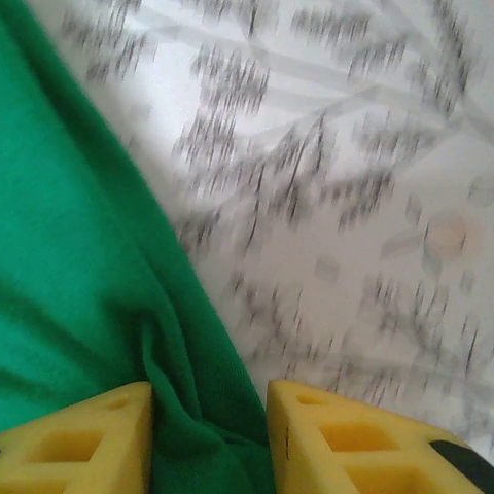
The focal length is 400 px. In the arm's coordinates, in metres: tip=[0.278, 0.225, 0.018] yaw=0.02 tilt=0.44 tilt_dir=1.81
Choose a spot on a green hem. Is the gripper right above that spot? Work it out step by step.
Green hem: pixel (205, 413)
Going straight down, the gripper lands at: (213, 397)
Offset right in the picture ≈ -0.002 m
Offset up in the picture ≈ -0.004 m
Picture right, in the arm's axes = (cos(yaw), sin(yaw)) = (cos(0.02), sin(0.02)) = (1.000, 0.020)
Picture up, in the arm's axes = (-sin(yaw), cos(yaw)) = (-0.020, 1.000)
Move = offset right × picture right + offset up × picture up = -0.002 × (1.000, 0.020) + (-0.004) × (-0.020, 1.000) = (-0.002, -0.004) m
Target = tip + move = (0.278, 0.225) + (-0.002, -0.004) = (0.276, 0.221) m
Distance to move = √((-0.002)² + (-0.004)²) = 0.004 m
Lined up (within 0.02 m)? 0.004 < 0.02, so yes
